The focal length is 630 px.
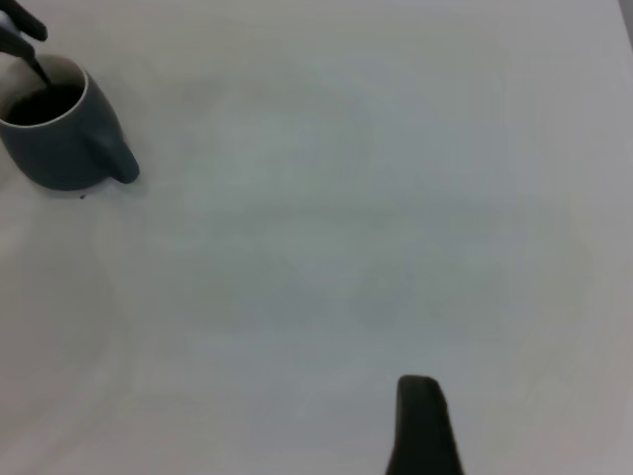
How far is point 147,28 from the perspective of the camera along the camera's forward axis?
65.1 centimetres

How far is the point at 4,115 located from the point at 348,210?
0.963ft

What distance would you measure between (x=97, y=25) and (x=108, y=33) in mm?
18

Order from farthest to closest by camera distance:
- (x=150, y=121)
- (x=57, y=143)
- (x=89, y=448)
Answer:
1. (x=150, y=121)
2. (x=57, y=143)
3. (x=89, y=448)

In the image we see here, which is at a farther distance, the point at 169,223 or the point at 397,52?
the point at 397,52

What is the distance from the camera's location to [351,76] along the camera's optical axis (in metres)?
0.62

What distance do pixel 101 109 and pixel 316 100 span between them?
0.649 feet

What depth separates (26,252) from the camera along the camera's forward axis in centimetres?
52.1

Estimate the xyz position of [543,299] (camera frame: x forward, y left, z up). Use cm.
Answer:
(50.6, -18.0, -5.0)

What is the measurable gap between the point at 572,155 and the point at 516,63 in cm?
11.7

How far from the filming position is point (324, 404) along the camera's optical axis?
0.46 metres

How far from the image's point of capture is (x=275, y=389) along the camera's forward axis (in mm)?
466

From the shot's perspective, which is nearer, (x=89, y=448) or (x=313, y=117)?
(x=89, y=448)

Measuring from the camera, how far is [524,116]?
599mm

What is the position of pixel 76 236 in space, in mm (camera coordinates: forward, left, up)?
(529, 200, 1)

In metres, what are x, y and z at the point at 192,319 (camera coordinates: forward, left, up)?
(0.493, 0.097, -0.064)

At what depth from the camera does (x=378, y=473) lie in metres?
0.44

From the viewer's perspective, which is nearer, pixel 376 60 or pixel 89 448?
pixel 89 448

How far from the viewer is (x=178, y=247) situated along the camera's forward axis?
0.53 meters

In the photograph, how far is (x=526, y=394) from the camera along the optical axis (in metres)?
0.47

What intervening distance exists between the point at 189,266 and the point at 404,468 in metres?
0.44

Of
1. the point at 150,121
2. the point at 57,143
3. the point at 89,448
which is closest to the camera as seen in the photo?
the point at 89,448

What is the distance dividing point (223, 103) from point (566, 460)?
418 millimetres
